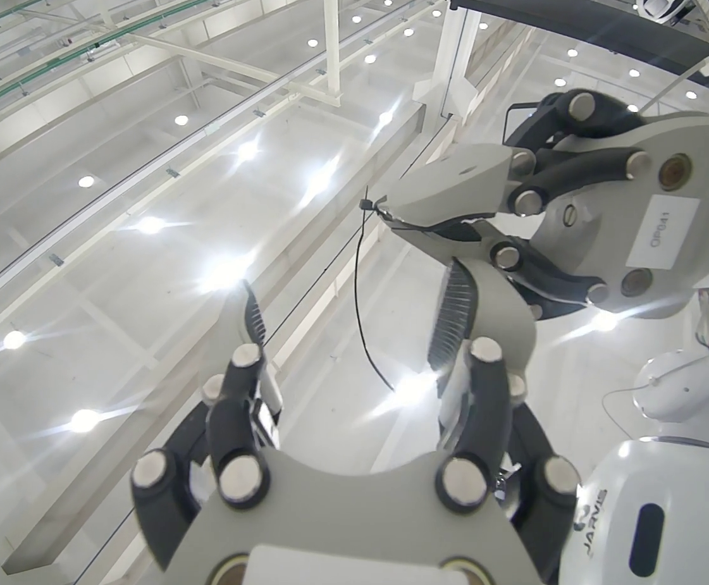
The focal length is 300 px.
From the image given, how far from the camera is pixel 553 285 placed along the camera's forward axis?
0.112 meters

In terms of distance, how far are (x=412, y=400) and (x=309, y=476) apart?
11.994 ft

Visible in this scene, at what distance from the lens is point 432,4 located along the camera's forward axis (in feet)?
16.122

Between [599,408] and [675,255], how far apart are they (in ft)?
13.507

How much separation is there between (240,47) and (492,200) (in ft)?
20.010

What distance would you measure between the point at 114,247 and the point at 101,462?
2.560 metres

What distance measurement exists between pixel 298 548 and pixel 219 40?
6.269 m

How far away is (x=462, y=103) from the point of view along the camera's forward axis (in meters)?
4.119

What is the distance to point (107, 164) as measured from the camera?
3790 millimetres

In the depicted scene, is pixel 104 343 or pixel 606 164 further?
pixel 104 343

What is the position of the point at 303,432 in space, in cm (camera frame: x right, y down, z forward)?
(-51.7, 154.8, 343.1)

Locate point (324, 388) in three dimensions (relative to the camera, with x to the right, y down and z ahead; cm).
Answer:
(-28.5, 109.1, 353.2)

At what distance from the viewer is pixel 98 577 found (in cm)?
326.6

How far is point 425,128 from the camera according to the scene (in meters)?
4.447

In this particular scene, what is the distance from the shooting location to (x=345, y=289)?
3.760m

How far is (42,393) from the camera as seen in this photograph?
3213 mm

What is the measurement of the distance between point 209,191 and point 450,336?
174.87 inches

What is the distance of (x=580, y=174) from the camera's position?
9.2 cm

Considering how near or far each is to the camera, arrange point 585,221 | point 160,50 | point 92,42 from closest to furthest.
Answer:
point 585,221, point 92,42, point 160,50

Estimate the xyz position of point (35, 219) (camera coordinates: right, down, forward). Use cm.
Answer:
(-390.2, -87.9, 338.0)

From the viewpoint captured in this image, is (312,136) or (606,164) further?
(312,136)

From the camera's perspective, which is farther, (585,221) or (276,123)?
(276,123)

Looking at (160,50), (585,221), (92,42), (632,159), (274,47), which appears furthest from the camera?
(274,47)
